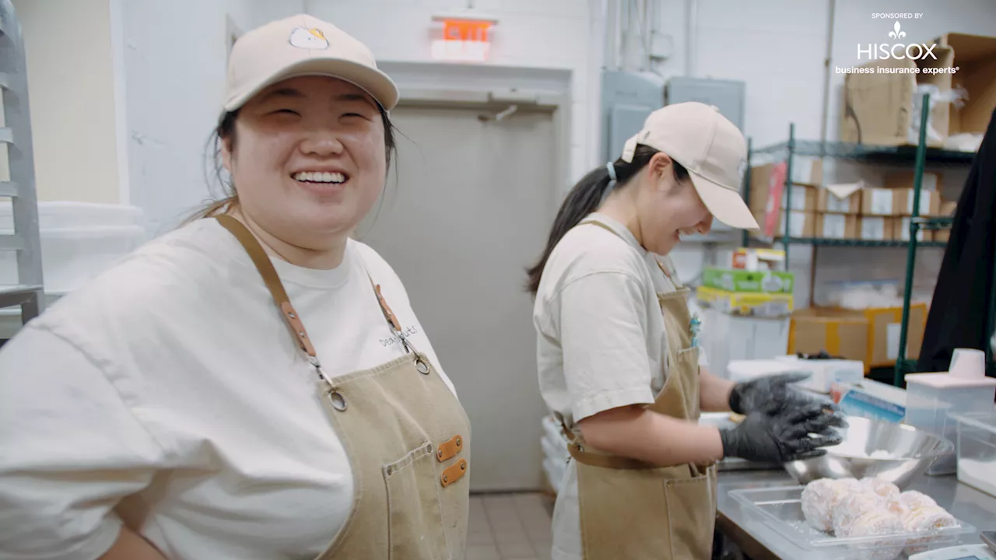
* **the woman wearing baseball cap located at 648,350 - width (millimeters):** 414
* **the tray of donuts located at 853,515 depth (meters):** 1.004
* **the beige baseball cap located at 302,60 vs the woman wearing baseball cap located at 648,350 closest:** beige baseball cap
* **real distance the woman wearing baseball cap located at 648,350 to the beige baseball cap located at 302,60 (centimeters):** 66.1
